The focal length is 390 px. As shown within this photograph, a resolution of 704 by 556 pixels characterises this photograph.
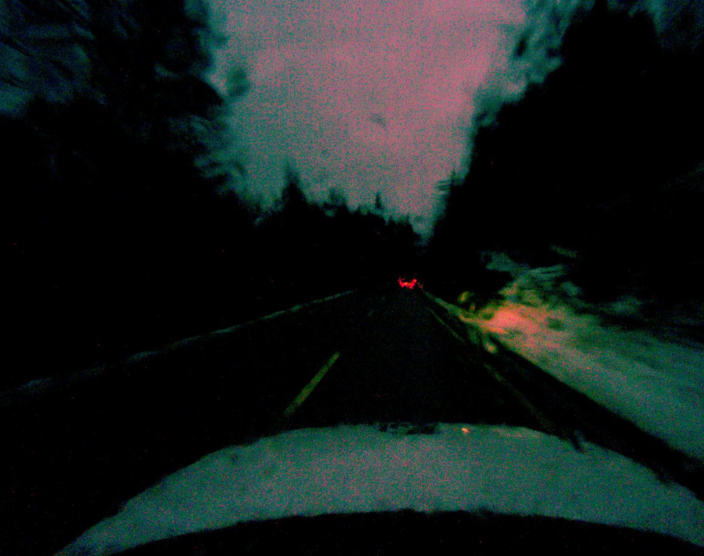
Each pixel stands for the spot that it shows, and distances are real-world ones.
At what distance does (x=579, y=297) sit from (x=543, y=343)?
2.90 metres

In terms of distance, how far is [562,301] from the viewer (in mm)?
10796

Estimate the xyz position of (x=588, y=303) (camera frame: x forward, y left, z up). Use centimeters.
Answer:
(944, -621, -66)

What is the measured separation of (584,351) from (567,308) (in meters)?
3.45

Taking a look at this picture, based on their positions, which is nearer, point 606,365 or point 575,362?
point 606,365

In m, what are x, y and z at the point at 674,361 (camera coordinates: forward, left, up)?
(5.01, -4.63, -1.19)

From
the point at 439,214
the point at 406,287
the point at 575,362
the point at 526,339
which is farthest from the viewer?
the point at 406,287

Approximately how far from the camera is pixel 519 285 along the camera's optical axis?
13143mm

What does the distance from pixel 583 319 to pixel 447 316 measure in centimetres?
768

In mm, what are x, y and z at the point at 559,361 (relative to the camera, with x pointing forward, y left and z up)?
(6482, -3703, -1475)

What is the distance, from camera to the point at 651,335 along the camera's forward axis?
6.08 metres

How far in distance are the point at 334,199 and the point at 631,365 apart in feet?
194

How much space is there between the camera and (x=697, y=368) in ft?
15.0

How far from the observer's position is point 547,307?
1133 centimetres

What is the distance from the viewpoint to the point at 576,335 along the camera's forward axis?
822 centimetres

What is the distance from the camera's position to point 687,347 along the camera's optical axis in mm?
5107

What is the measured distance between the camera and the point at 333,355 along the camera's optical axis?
805 cm

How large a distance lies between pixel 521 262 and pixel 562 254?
4519mm

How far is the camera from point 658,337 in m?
5.87

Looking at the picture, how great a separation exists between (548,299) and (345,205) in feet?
171

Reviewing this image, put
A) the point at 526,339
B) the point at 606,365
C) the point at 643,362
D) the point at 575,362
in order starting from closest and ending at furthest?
the point at 643,362 → the point at 606,365 → the point at 575,362 → the point at 526,339
